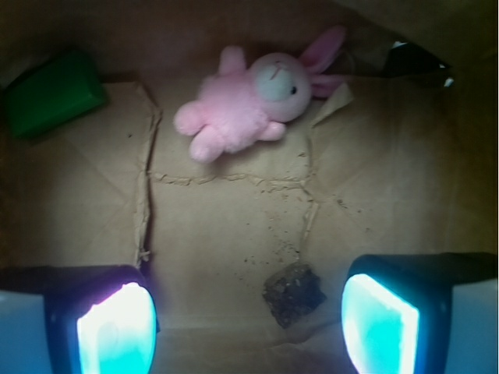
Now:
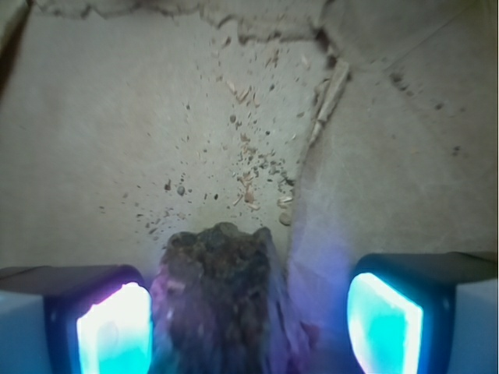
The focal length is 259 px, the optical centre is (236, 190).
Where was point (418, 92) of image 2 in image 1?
[349, 206]
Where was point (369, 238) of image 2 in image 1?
[331, 271]
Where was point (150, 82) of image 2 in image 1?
[230, 215]
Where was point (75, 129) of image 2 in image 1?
[200, 241]
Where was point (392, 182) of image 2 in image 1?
[339, 247]
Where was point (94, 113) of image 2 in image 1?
[208, 233]
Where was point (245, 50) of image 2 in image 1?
[271, 195]
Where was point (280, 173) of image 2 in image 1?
[293, 248]
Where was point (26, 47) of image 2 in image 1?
[160, 201]
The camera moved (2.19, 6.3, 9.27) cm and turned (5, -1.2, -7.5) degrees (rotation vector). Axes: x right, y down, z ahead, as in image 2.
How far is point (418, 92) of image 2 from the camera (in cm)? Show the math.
Same point in image 1: (349, 206)
Lens distortion: too large to triangulate
Depth ≈ 7.0 cm
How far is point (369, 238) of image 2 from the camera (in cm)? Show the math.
Same point in image 1: (331, 271)
Lens distortion: small
With the camera's turn undone = (331, 271) rotated by (-5, 1.2, 7.5) degrees = (327, 310)
Disparity in y = 310 − 238 = 72 px
Pixels from centre = 310 − 190 = 120 px
Depth = (focal length × move down − pixels from centre × move ahead) ÷ disparity = (259 × 6.3 − 120 × 9.27) ÷ 72 = (1631.7 − 1112.4) ÷ 72 = 519.3 ÷ 72 = 7.2 cm
